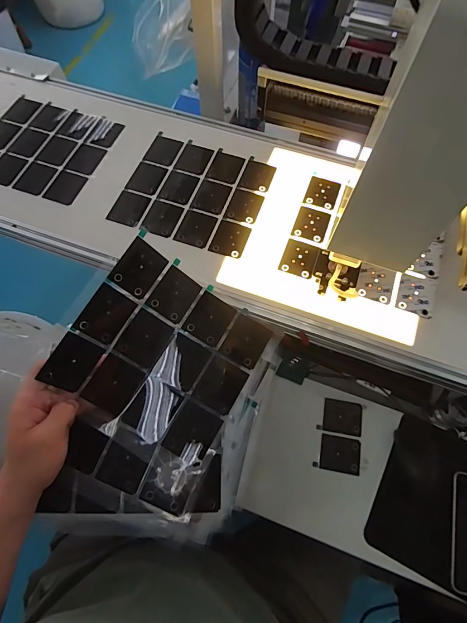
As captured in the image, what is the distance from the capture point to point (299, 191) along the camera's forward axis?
1.964 ft

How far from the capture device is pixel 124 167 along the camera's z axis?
62.1cm

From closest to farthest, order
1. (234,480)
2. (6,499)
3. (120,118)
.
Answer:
(6,499)
(234,480)
(120,118)

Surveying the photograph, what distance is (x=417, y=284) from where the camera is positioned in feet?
1.729

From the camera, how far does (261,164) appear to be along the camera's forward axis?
2.059 feet

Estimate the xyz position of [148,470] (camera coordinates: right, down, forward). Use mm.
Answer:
(-105, 196, 430)

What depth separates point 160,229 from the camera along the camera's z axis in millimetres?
565

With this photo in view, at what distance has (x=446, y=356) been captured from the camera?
490mm

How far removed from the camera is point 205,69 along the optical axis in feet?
2.146

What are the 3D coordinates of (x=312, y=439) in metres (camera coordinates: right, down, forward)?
(0.133, 0.215, 0.586)

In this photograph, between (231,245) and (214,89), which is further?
(214,89)

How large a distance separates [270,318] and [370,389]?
0.258m

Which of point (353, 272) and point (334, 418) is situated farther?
point (334, 418)

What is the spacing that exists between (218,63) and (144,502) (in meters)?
0.745

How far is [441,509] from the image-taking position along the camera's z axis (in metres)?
0.533

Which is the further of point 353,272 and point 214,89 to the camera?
point 214,89

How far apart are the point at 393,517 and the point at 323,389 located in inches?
8.43

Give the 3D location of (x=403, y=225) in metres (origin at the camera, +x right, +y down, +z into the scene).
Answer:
(0.167, -0.084, 0.339)

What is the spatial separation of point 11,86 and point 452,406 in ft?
3.390

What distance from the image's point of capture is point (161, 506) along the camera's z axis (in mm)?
416

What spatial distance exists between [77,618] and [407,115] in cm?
54.9

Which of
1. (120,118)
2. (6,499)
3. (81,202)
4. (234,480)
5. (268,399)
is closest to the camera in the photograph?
(6,499)

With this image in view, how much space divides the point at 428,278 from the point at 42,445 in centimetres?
56.3
